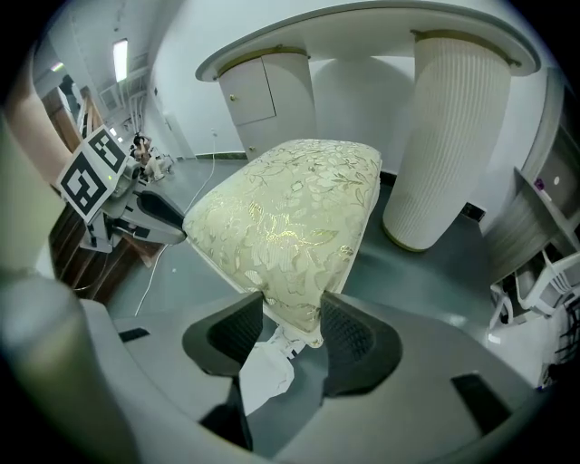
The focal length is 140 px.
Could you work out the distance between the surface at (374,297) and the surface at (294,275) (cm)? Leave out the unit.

45.0

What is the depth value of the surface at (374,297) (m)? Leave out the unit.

0.397

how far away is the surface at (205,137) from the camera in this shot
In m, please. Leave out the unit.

1.553

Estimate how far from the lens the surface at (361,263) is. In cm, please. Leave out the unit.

48.4

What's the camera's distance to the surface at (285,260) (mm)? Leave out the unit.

112

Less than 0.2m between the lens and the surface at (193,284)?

no

